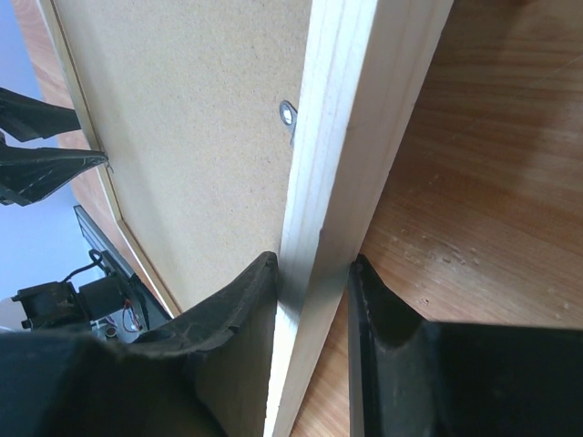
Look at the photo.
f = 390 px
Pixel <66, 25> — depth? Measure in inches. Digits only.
13.2
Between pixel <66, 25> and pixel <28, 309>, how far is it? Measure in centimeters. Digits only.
43.7
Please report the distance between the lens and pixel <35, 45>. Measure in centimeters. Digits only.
64.3
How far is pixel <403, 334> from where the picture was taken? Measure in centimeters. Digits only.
7.3
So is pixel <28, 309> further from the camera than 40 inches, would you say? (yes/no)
No
